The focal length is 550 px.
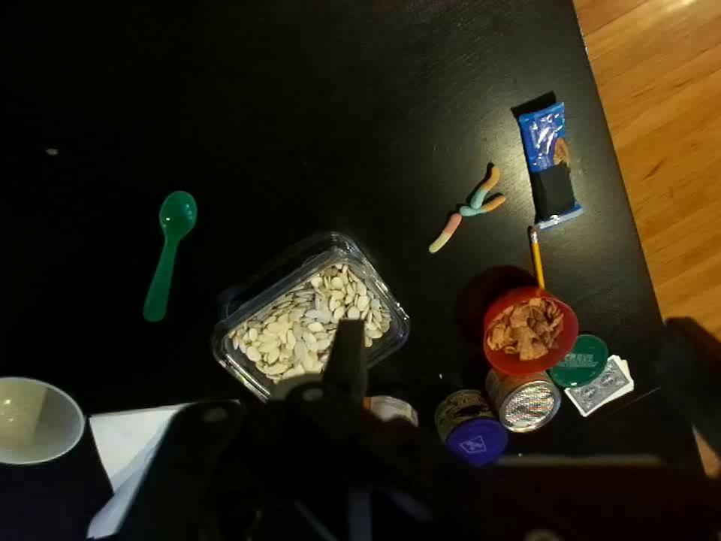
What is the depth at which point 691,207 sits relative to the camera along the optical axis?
142.5 centimetres

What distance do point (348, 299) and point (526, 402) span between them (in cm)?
27.5

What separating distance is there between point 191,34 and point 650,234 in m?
1.34

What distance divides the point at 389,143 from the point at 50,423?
47.2 centimetres

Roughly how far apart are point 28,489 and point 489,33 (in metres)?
0.75

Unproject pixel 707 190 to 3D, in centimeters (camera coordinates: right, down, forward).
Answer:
(93.3, -21.6, 140.6)

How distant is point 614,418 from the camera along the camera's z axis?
0.79m

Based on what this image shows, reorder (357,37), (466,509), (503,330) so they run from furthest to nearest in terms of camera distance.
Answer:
(503,330) → (357,37) → (466,509)

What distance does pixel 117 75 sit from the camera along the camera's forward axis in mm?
503

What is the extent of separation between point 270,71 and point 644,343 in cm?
60.5

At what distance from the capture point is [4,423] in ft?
2.04

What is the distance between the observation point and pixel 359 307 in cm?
59.3

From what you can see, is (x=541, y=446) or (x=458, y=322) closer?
(x=458, y=322)

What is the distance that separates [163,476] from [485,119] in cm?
53.3

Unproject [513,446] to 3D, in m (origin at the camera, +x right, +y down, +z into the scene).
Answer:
(0.222, 0.256, 0.783)

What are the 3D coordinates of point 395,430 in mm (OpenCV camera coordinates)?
(6, 28, 96)

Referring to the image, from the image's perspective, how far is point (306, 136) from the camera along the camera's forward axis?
0.55 m

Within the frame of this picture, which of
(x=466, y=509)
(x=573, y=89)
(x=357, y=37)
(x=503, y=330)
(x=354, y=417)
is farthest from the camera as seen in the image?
(x=503, y=330)

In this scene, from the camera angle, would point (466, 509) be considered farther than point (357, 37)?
No

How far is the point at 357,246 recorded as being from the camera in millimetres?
614

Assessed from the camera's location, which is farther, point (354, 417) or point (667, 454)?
point (667, 454)

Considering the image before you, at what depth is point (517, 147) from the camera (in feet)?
1.91

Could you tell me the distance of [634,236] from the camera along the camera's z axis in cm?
65.6
